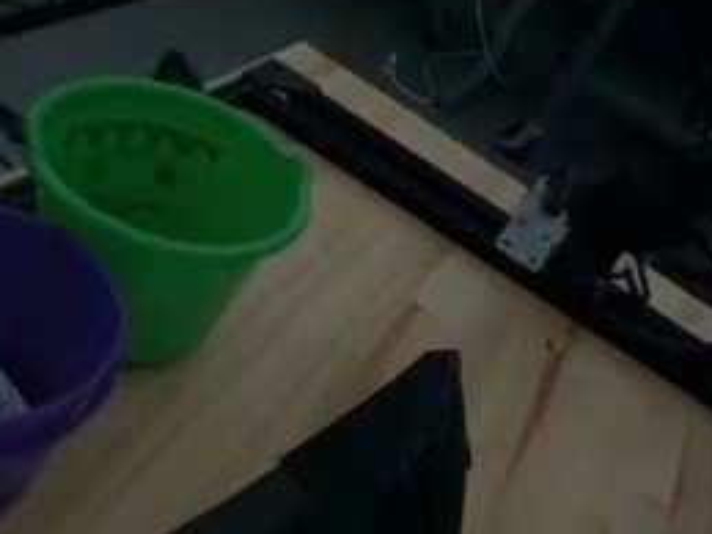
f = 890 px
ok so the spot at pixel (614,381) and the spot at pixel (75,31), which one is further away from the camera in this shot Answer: the spot at pixel (75,31)
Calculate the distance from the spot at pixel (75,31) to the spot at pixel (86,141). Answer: about 205.2 centimetres
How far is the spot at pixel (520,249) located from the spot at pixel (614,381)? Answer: about 16.2 centimetres
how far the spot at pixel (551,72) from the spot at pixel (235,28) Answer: about 112.6 centimetres
